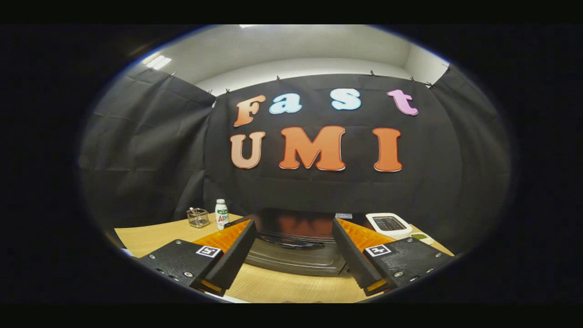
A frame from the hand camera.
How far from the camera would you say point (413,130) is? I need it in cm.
59.3
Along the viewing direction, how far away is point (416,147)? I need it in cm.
58.6
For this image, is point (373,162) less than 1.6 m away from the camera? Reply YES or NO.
YES.
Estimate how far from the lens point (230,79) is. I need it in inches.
53.7
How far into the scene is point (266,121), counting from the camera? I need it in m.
0.861
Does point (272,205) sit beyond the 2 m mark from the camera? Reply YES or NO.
NO.
